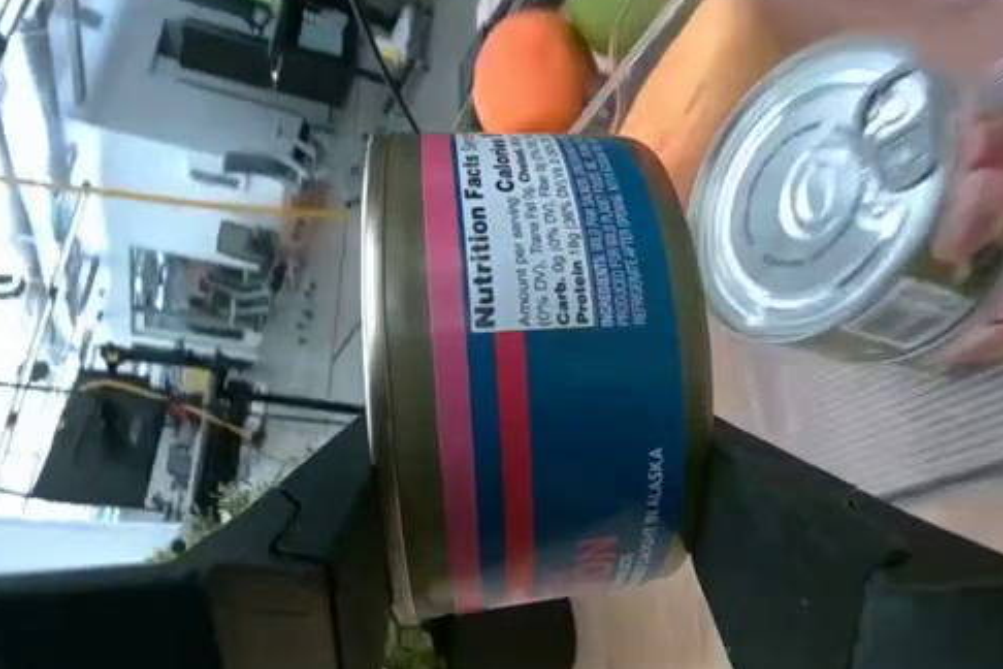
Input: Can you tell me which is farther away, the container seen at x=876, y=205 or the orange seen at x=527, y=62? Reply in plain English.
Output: Between the container seen at x=876, y=205 and the orange seen at x=527, y=62, the greater distance from the camera belongs to the orange.
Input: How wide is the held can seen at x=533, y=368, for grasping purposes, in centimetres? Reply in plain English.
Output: The real width of the held can seen at x=533, y=368 is roughly 4.3 cm.
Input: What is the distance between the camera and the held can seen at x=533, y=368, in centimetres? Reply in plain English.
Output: The held can seen at x=533, y=368 sits 8.0 cm from the camera.
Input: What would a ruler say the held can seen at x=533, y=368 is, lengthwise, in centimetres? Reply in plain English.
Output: At full length, the held can seen at x=533, y=368 measures close to 6.6 cm.
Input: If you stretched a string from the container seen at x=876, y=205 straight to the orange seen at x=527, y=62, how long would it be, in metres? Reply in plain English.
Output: The orange seen at x=527, y=62 lies at a distance from the container seen at x=876, y=205 of about 0.222 m.
